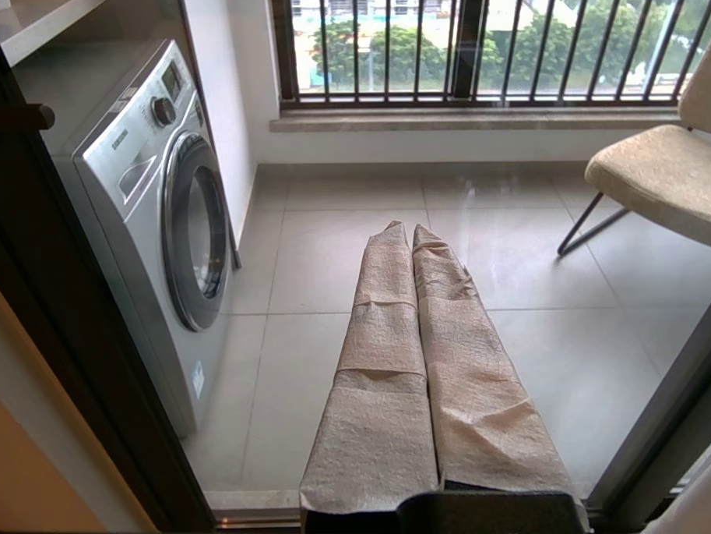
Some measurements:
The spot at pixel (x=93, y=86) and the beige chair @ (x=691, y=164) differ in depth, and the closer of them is the spot at pixel (x=93, y=86).
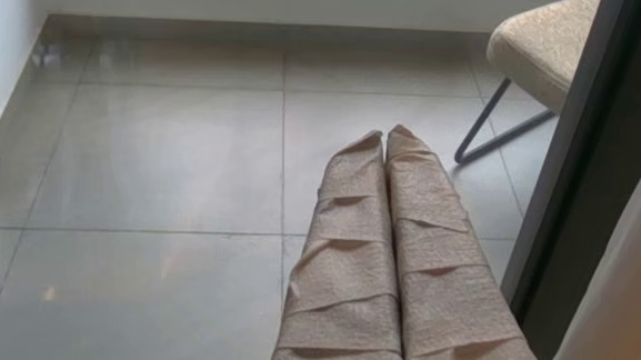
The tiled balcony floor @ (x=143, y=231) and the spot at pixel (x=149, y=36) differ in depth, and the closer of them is the tiled balcony floor @ (x=143, y=231).
